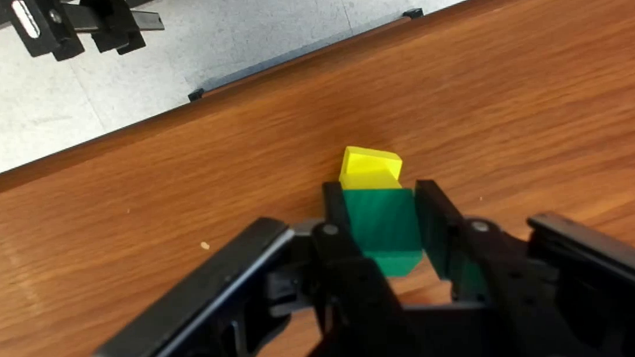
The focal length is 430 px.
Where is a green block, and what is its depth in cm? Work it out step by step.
Position in the image: (380, 208)
Edge pixels: (377, 189), (391, 276)
Apparent size = √((391 - 377)² + (276 - 189)²) = 88 px
Physical size ≈ 3.6 cm
Distance from the camera = focal length × physical size / apparent size = 430 × 3.6 / 88 = 17.6 cm
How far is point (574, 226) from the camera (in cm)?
12.8
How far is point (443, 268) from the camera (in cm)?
14.0
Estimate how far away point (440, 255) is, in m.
0.142
